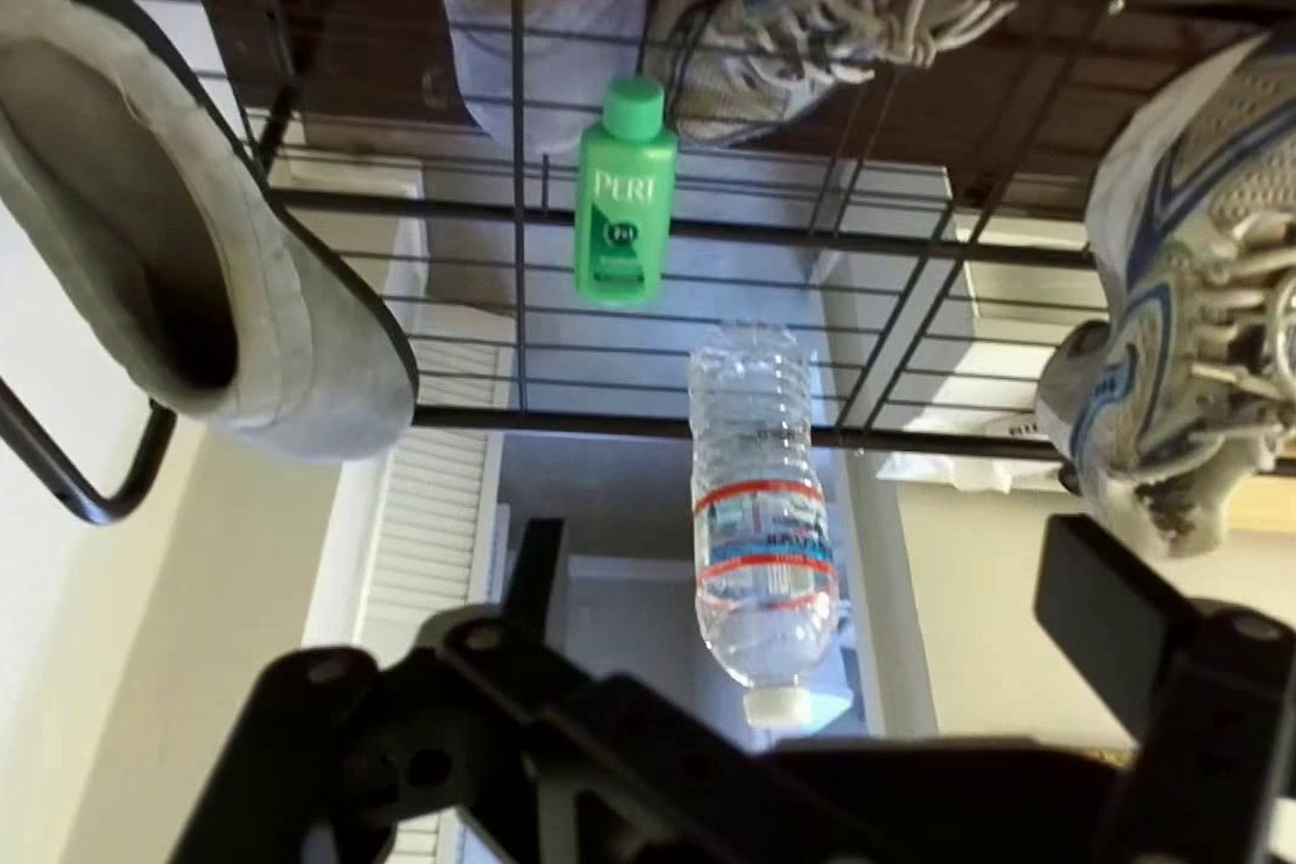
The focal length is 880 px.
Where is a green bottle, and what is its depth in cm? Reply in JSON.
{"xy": [624, 198], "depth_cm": 36.0}
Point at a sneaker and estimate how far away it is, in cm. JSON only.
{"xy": [1251, 287], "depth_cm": 33.8}
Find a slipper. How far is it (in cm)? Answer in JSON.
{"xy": [265, 287], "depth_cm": 34.5}
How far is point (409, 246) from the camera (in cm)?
176.8
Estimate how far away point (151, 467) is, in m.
0.48
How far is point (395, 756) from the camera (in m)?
0.11
